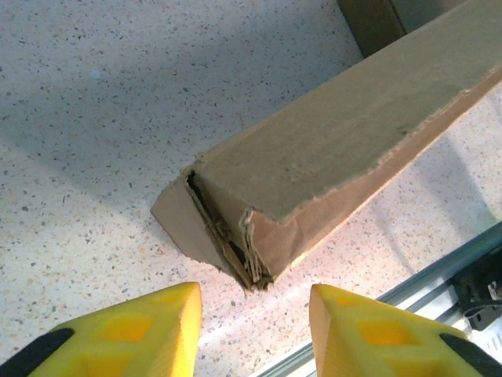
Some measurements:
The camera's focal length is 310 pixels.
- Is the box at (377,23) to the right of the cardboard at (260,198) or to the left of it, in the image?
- right
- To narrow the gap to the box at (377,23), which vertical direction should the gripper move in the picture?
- up
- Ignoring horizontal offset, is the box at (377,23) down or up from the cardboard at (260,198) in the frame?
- up
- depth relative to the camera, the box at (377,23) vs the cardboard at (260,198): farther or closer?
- farther
